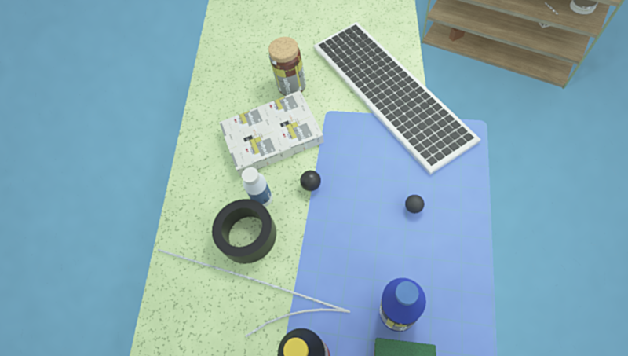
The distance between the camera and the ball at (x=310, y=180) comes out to 77.3 cm.
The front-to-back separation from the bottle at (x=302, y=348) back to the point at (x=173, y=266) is 25.6 cm.
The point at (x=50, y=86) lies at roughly 204.4 cm from the camera.
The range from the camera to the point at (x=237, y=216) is 78.2 cm.
